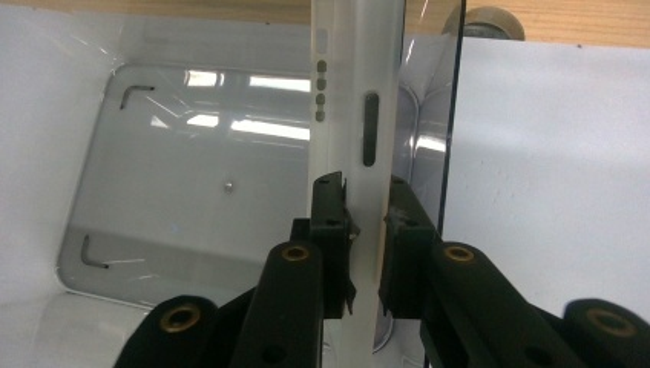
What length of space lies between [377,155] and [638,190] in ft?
0.630

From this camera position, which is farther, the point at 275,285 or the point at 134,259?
the point at 134,259

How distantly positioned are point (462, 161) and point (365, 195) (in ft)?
0.456

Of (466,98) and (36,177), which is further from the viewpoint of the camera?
(36,177)

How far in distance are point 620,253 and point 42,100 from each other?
1.287 feet

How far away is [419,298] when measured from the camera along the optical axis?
78 millimetres

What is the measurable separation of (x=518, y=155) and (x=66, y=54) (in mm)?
328

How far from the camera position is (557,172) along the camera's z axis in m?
0.190

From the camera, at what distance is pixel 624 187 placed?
183mm

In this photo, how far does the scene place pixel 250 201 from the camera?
0.697ft

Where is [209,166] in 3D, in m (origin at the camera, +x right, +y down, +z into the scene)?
(-0.076, -0.011, 0.220)

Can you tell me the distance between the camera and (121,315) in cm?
21.2

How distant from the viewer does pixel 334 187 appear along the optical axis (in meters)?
0.099

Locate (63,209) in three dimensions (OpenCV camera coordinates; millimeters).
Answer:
(-182, 18, 231)

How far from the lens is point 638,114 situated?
189 millimetres

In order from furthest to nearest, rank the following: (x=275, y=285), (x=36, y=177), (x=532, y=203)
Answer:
(x=36, y=177) → (x=532, y=203) → (x=275, y=285)

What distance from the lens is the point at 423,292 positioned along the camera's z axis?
0.077 m
